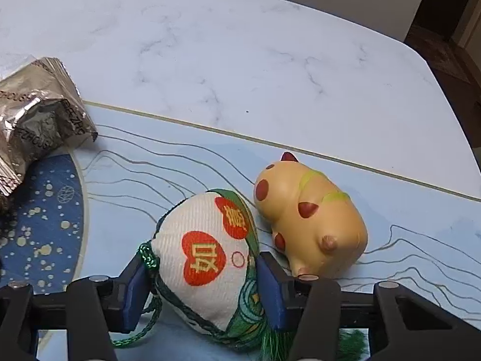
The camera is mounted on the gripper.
Which sideways nudge to the spotted pig toy is the risky one with the green tassel nearby, left or right from the camera's view?
1) left 2) right
-> 1)
To list the spotted pig toy ahead of the green tassel when naming things across the image from one edge to the other, which edge, left or right, do you begin at?
1) right 2) left
-> 1)
